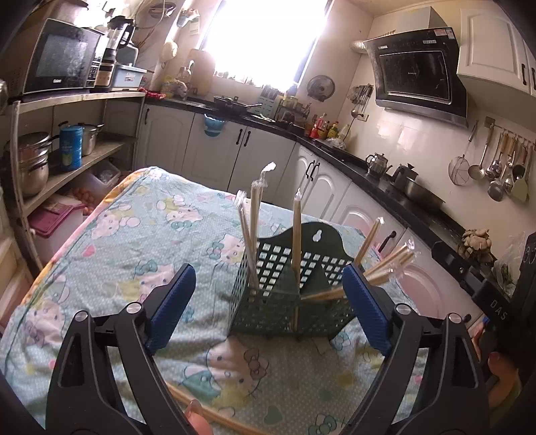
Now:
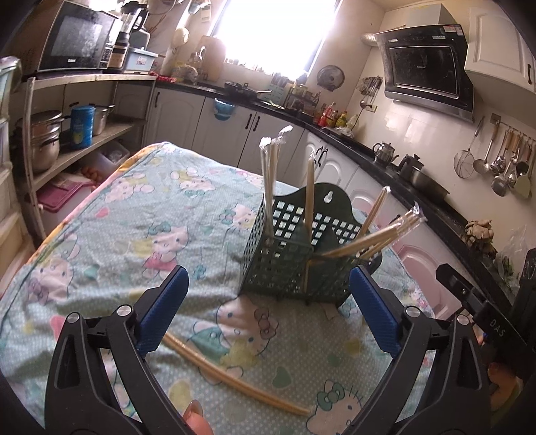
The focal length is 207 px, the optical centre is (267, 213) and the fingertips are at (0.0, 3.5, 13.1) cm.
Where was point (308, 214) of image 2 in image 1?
[295, 256]
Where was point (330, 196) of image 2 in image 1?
[319, 235]
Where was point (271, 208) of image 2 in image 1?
[255, 253]
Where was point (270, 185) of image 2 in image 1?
[253, 229]
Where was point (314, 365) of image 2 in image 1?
[305, 401]
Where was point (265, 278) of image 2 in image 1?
[253, 321]
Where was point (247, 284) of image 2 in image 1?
[235, 327]
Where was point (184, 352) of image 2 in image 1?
[177, 396]
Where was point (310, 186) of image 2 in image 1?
[296, 227]
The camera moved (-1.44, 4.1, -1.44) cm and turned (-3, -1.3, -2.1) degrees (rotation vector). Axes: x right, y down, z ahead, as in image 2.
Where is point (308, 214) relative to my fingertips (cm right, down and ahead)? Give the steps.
Match in image 1: (295, 256)
Lens distortion: small
Corrected for the turn = (295, 256) rotated by (3, 1.3, 2.1) degrees = (298, 246)
Parallax in y = 246 - 214 = 32 px
Pixels from centre = 246 - 213 = 33 px
Depth = (focal length × move down - pixels from centre × move ahead) / parallax = (207 × 4.1 - 33 × (-1.44)) / 32 = (848.7 - (-47.52)) / 32 = 896.22 / 32 = 28.0 cm
Right of the camera = (x - centre x) × depth / focal length = (308 - 267) × 28.0 / 207 = 5.5 cm
Down from the camera = (y - centre y) × depth / focal length = (214 - 213) × 28.0 / 207 = 0.1 cm
From the fingertips = (right, down, depth) - fingertips = (5.5, 0.1, 28.0) - (0.0, 3.5, 13.1) = (5.5, -3.4, 14.9) cm
Between the fingers? no
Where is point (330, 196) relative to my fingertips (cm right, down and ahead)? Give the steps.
Match in image 1: (319, 235)
Lens distortion: small
Corrected for the turn = (319, 235) rotated by (3, 1.3, 2.1) degrees = (323, 226)
Parallax in y = 226 - 196 = 30 px
Pixels from centre = 226 - 213 = 13 px
Depth = (focal length × move down - pixels from centre × move ahead) / parallax = (207 × 4.1 - 13 × (-1.44)) / 30 = (848.7 - (-18.72)) / 30 = 867.42 / 30 = 28.9 cm
Right of the camera ≈ 9.1 cm
Down from the camera ≈ -2.5 cm
From the fingertips = (right, down, depth) - fingertips = (9.1, -2.5, 28.9) - (0.0, 3.5, 13.1) = (9.1, -6.0, 15.8) cm
Between the fingers? no
